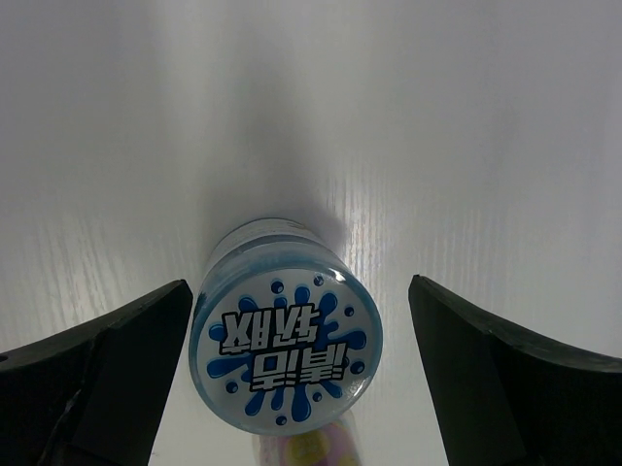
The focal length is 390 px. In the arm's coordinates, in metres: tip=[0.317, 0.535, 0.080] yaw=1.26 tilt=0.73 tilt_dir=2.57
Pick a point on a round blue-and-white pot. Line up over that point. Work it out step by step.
Round blue-and-white pot: at (284, 335)
Going straight down, the gripper lands at: (299, 285)
Gap right in the image: about -0.010 m
Gap up in the image: about -0.007 m
Image right, in the arm's axes = (cos(yaw), sin(yaw)) = (cos(1.26), sin(1.26)) = (0.306, 0.952)
Image up, in the arm's axes = (-sin(yaw), cos(yaw)) = (-0.952, 0.306)
Move = gap right * image right + gap up * image up = -0.010 * (0.306, 0.952) + (-0.007) * (-0.952, 0.306) = (0.004, -0.012) m
Goal = tip + move = (0.317, 0.535) + (0.004, -0.012) = (0.321, 0.523) m
Distance to move = sqrt(0.004^2 + (-0.012)^2) = 0.013 m
Lined up before moving (within 0.02 m)? 0.013 < 0.02, so yes
